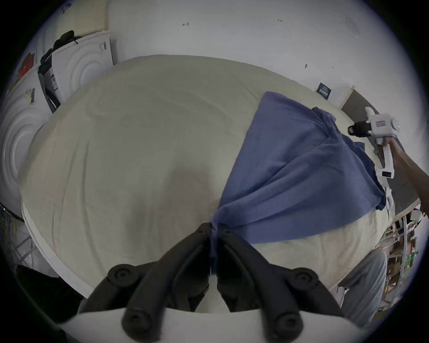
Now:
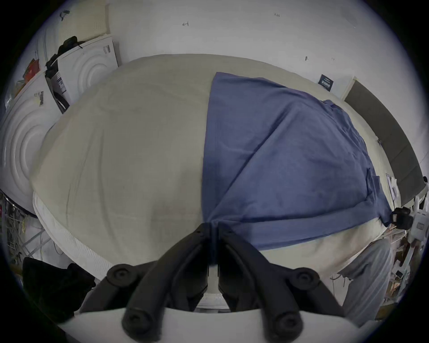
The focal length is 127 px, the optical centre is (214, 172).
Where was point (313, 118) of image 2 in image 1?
[318, 134]
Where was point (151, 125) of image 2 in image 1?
[141, 140]
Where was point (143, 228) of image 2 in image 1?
hidden
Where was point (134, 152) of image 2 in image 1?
[121, 174]
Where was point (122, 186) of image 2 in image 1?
[108, 217]
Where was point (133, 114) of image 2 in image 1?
[121, 123]
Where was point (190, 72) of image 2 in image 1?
[188, 75]
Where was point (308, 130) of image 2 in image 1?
[313, 148]
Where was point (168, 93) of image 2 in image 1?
[163, 99]
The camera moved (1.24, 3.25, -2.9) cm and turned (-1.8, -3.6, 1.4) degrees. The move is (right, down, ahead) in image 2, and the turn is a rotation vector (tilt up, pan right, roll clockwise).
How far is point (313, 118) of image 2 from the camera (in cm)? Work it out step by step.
Match in image 1: (318, 134)
Lens distortion: too large to triangulate
Estimated depth ≈ 25.8 cm
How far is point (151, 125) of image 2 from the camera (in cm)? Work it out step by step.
Match in image 1: (141, 140)
Lens distortion: too large to triangulate
Estimated depth ≈ 20.1 cm
